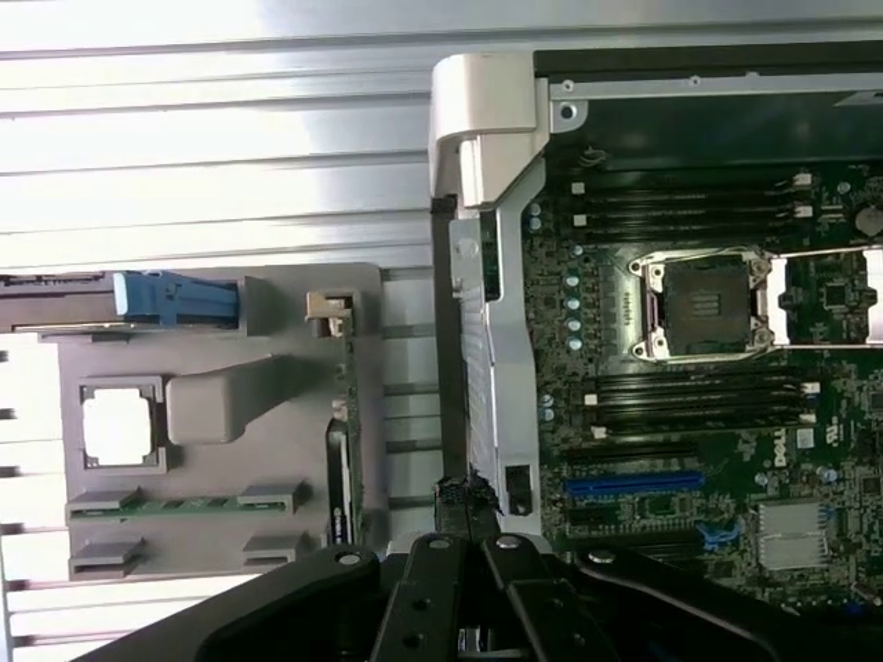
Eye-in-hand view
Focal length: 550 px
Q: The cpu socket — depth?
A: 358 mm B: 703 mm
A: A: 358 mm
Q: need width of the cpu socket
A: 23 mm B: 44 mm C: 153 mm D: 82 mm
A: D: 82 mm
